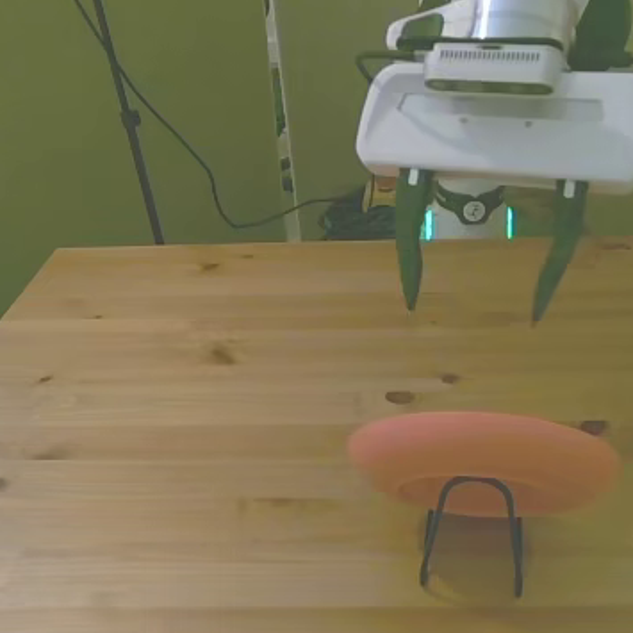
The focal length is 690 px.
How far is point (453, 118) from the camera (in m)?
0.483
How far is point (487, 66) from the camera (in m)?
0.468
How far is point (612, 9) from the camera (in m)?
0.557
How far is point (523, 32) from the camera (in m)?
0.452
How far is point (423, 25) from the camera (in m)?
0.483
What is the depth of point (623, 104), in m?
0.450
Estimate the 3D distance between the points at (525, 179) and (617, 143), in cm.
6.9
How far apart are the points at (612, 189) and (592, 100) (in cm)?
6.1
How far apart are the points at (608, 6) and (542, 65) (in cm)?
14.1
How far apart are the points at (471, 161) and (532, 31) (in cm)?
9.2
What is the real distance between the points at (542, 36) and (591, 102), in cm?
5.4
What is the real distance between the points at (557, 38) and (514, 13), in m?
0.033
